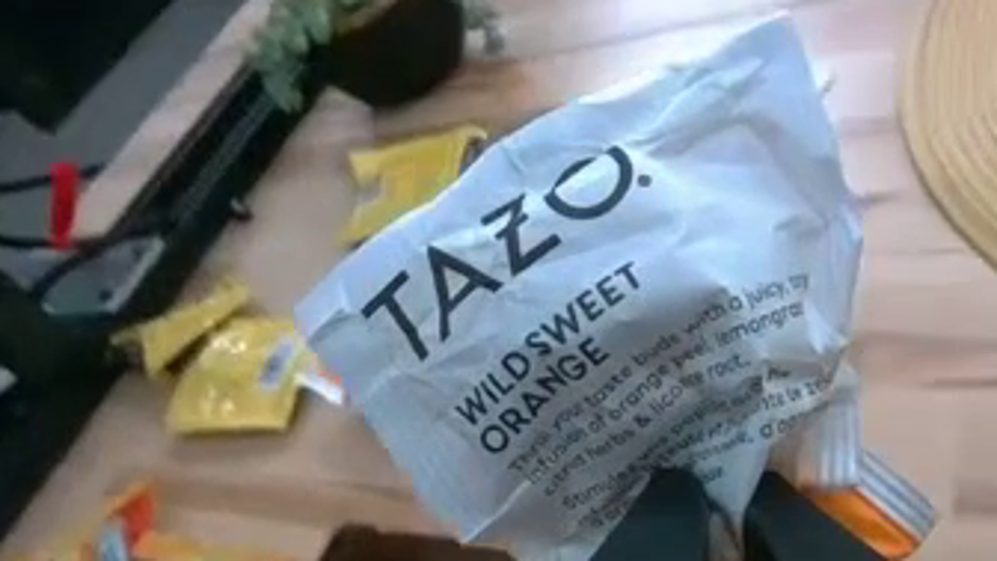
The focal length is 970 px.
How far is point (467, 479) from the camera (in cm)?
10.9
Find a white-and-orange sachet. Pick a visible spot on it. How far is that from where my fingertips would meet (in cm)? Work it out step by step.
Where the fingertips would meet: pixel (738, 522), depth ~ 10.9 cm
White-and-orange sachet: pixel (591, 322), depth ~ 10.1 cm
Ahead = object depth - fingertip depth = 10.1 - 10.9 = -0.8 cm
Right of the fingertips ~ -1.6 cm
Down from the fingertips ~ -2.2 cm
Total distance = sqrt(ahead**2 + right**2 + down**2) = sqrt((-0.8)**2 + (-1.6)**2 + (-2.2)**2) = 2.8 cm
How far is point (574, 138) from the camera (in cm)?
10.7
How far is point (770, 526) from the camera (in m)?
0.089
